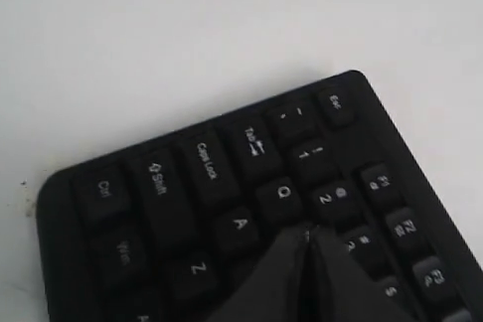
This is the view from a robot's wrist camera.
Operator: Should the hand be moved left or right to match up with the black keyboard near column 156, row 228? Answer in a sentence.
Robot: For alignment with the black keyboard, the direction of travel is left.
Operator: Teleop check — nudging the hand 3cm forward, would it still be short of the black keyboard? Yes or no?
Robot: Yes.
